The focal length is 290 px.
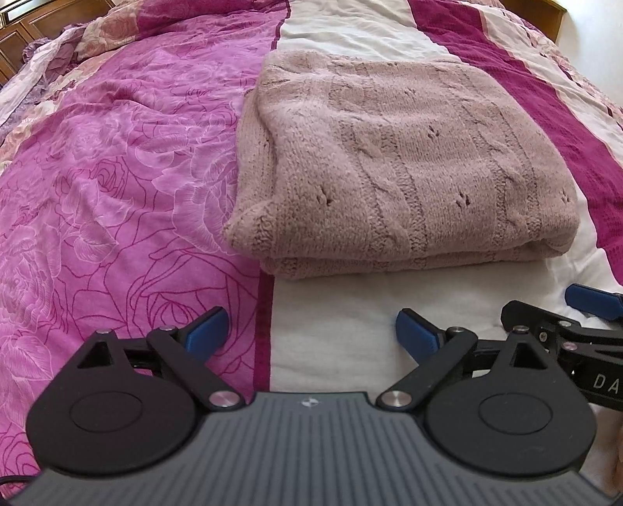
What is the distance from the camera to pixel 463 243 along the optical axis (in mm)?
134

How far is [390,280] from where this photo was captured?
6.26 inches

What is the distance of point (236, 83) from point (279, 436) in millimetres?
331

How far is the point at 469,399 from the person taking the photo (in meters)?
0.054

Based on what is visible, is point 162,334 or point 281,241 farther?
point 281,241

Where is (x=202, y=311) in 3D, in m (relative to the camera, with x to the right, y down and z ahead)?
(-0.061, 0.038, 0.151)

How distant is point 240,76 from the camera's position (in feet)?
0.977

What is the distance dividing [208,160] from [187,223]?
57mm

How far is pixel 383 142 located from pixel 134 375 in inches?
5.92

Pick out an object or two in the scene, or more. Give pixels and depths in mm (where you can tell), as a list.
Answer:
- pink rose-print band (116, 175)
- pale pink knitted sweater (405, 164): 144 mm

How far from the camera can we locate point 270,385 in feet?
0.403

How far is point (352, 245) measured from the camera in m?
0.124

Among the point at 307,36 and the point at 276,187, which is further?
the point at 307,36

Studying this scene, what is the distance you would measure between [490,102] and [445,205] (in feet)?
0.343

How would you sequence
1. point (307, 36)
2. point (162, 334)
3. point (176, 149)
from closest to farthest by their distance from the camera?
point (162, 334), point (176, 149), point (307, 36)

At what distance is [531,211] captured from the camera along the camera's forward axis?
127 mm

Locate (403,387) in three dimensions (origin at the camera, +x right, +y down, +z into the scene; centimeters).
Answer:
(2.3, 3.6, 6.4)

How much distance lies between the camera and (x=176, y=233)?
0.566 feet
